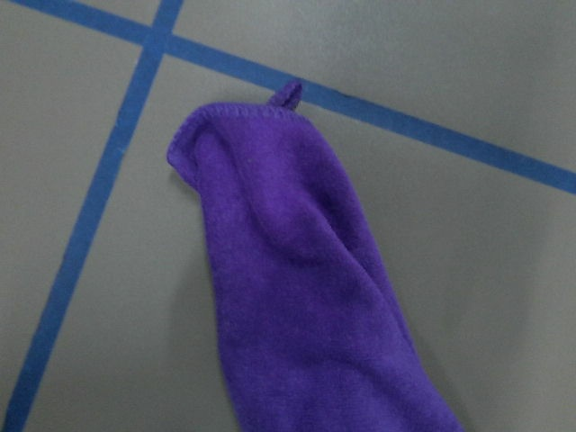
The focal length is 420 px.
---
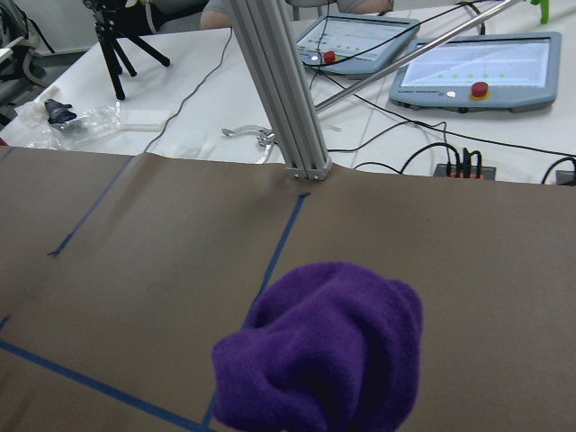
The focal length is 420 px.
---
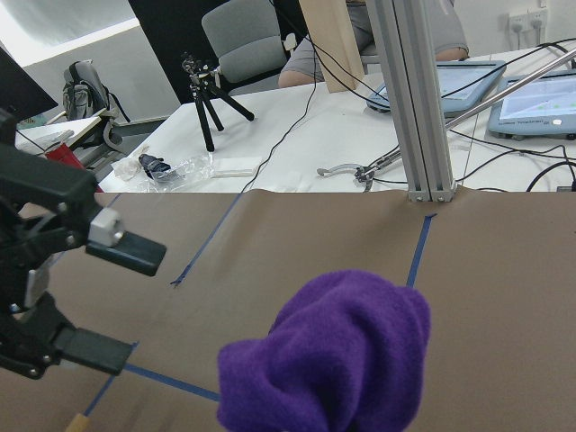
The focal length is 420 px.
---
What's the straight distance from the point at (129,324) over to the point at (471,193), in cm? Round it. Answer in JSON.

{"value_cm": 59}

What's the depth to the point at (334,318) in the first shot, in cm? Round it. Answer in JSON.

{"value_cm": 17}

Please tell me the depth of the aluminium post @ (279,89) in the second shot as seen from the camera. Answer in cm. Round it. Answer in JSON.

{"value_cm": 53}

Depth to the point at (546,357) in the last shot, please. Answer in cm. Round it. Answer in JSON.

{"value_cm": 43}

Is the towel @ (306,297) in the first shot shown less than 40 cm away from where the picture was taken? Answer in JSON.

{"value": true}

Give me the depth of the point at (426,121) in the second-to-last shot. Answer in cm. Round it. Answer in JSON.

{"value_cm": 82}

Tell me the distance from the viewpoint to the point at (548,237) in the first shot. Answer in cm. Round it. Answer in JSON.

{"value_cm": 19}

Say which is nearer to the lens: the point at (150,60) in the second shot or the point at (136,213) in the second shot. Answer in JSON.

{"value": "point at (136,213) in the second shot"}

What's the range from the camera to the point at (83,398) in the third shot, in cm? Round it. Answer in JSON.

{"value_cm": 62}

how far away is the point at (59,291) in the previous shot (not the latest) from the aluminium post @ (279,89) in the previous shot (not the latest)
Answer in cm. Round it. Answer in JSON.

{"value_cm": 46}

